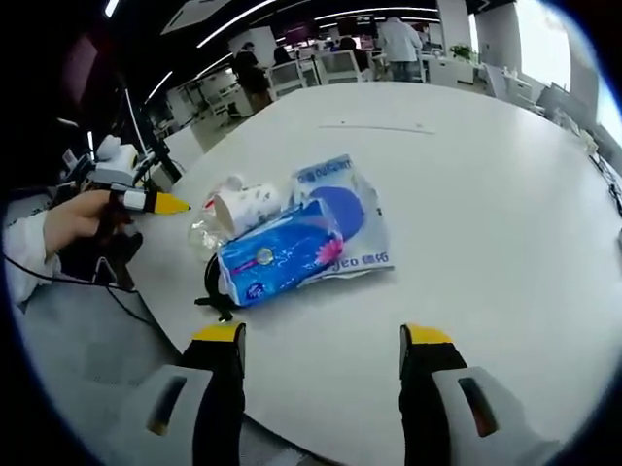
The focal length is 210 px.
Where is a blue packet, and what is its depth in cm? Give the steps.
Position in the image: (266, 262)
Endpoints: (264, 224), (298, 286)
Span in the image = √((298 − 264)² + (286 − 224)²) = 71 px
Physical span ≈ 7.9 cm
Depth = focal length × physical span / span in the image = 210 × 7.9 / 71 = 23.4 cm
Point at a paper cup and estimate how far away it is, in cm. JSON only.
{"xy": [245, 209], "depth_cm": 24.8}
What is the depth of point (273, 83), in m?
2.133
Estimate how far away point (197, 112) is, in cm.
396.0
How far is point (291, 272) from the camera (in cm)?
21.0
